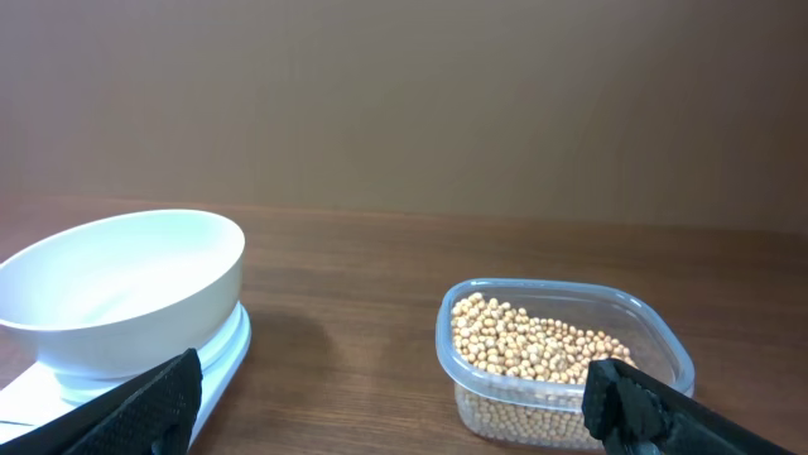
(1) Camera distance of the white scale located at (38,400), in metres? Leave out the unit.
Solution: 0.282
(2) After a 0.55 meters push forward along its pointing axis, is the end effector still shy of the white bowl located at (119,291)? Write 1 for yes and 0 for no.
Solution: 0
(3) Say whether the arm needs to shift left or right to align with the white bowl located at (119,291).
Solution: left
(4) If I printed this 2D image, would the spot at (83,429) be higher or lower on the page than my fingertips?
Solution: lower
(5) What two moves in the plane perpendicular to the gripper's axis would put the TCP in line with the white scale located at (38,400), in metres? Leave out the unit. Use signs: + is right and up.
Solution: (-0.252, -0.155)
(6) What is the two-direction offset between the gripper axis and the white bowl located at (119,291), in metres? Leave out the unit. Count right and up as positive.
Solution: (-0.247, -0.127)
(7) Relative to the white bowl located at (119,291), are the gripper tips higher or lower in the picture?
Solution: lower
